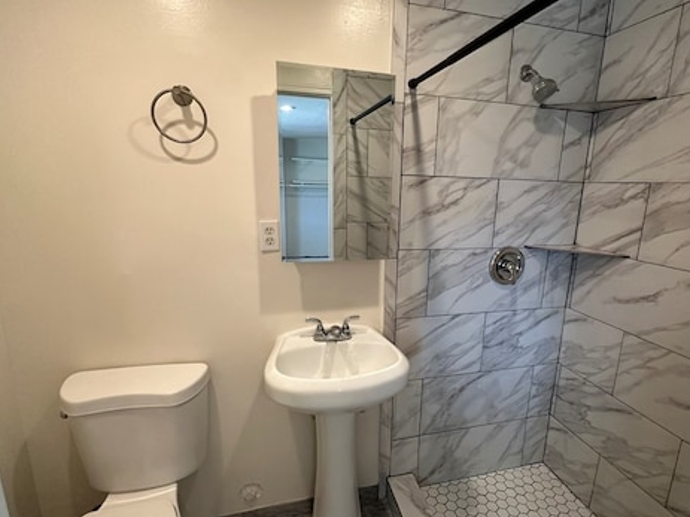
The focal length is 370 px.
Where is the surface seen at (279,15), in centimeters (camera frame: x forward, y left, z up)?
(138, 22, 85)

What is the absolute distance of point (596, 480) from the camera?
1557mm

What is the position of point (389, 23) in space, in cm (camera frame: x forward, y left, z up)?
(143, -18, 88)

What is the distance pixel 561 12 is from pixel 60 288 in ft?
7.21

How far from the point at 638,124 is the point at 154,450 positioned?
7.19 feet

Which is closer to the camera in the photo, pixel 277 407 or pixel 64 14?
pixel 64 14

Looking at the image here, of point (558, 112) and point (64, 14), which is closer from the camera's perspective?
point (64, 14)

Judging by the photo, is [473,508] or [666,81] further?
[473,508]

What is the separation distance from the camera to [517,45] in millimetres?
1502

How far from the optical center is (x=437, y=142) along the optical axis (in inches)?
59.5

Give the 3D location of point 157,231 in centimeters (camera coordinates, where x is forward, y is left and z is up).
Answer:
(143, 67, 9)

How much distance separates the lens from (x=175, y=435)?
1.36 meters

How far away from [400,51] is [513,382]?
5.16 ft

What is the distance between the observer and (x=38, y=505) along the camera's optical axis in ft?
4.98

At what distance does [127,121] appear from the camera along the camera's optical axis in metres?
1.35

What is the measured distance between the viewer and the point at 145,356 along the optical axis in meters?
1.49

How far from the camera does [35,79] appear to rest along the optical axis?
1.29 meters

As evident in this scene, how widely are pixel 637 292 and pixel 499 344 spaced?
603 mm

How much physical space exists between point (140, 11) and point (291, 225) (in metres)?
0.83

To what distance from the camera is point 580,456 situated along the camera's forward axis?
5.41 feet

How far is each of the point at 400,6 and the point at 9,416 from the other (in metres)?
2.02
